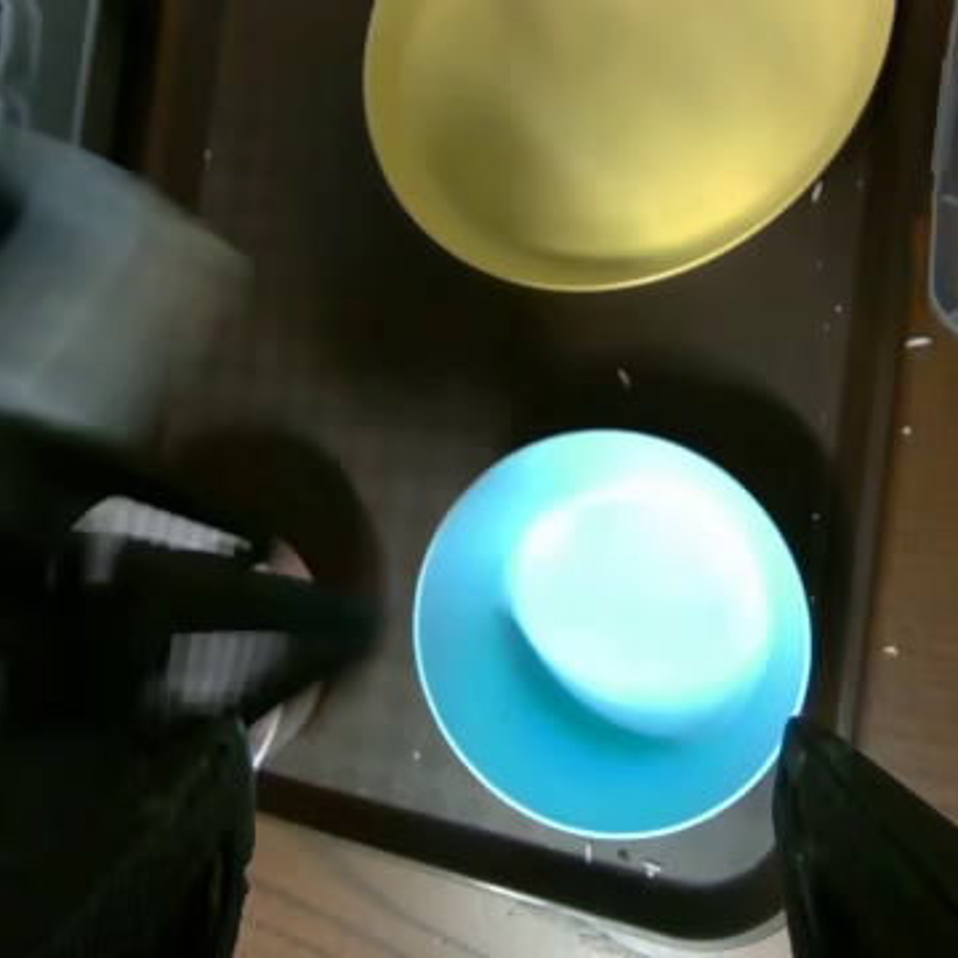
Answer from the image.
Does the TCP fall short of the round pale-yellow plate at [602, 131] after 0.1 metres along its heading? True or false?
true
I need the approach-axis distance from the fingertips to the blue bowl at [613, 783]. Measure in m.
around 0.143 metres
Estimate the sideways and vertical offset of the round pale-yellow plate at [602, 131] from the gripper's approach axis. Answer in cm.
right 3.4 centimetres, up 5.5 centimetres
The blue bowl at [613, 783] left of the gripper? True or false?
false
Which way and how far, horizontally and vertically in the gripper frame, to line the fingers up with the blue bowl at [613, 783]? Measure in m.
right 0.035 metres, down 0.137 metres
